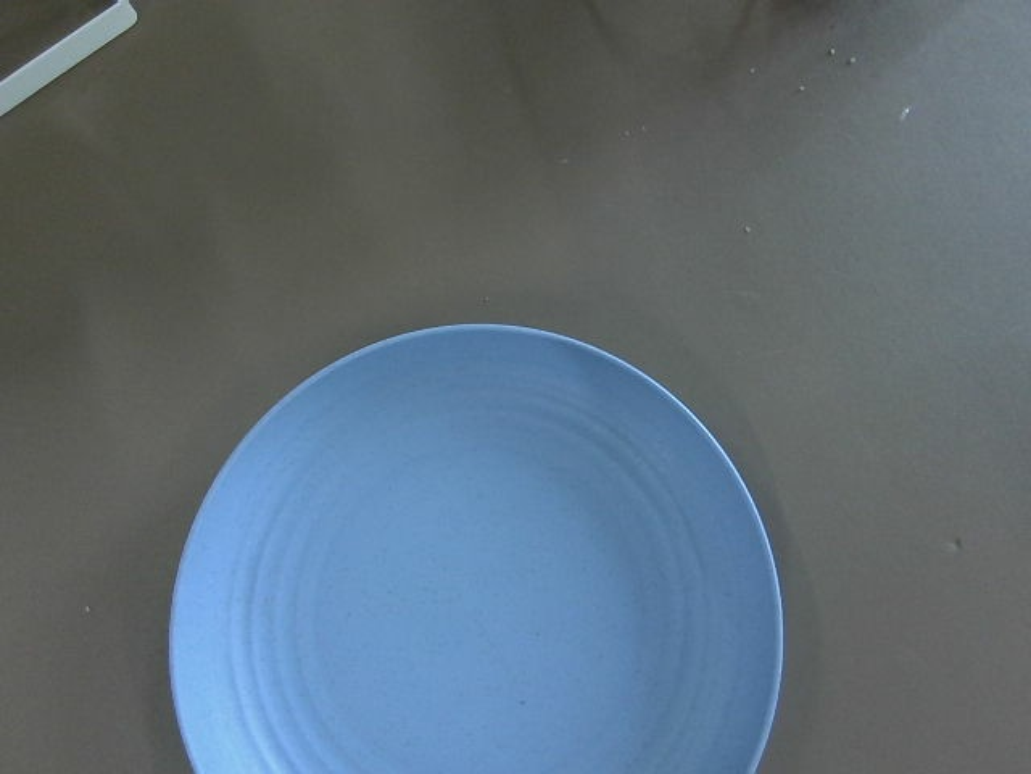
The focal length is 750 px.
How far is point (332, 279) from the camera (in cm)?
32.4
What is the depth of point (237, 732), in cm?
27.8
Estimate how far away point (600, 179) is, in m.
0.338
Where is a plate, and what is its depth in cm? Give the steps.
Pixel: (476, 563)
Opposite edges: (184, 549), (770, 549)
Apparent size = 770 − 184 = 586 px
Actual size ≈ 22.3 cm
Distance from the camera = focal length × actual size ÷ apparent size = 750 × 22.3 ÷ 586 = 28.5 cm
